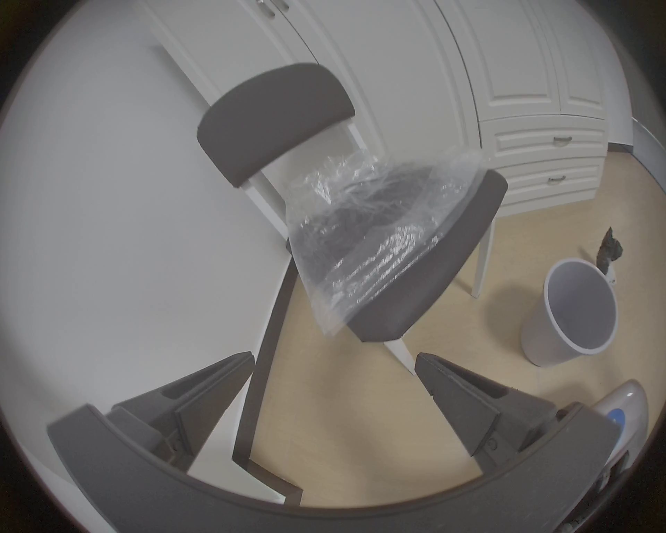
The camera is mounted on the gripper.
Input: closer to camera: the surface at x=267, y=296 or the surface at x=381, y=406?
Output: surface at x=381, y=406
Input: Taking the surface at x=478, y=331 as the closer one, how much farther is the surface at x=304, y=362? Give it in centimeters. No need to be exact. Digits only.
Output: 24
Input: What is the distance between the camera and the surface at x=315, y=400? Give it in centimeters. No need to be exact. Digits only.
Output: 56
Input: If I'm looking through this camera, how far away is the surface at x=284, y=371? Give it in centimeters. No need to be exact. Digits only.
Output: 70
